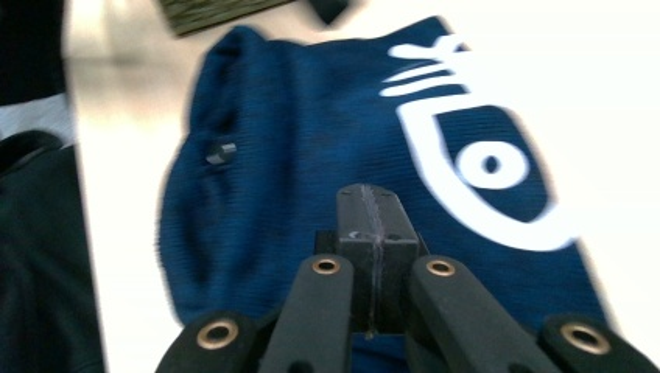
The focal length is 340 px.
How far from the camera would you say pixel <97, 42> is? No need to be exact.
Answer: Around 12 in.
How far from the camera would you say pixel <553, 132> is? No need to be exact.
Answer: Around 8 in.
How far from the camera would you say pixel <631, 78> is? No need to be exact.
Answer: Around 9 in.
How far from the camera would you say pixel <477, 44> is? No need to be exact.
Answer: Around 10 in.
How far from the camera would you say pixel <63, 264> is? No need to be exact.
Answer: Around 10 in.
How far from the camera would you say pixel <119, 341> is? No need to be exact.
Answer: Around 6 in.
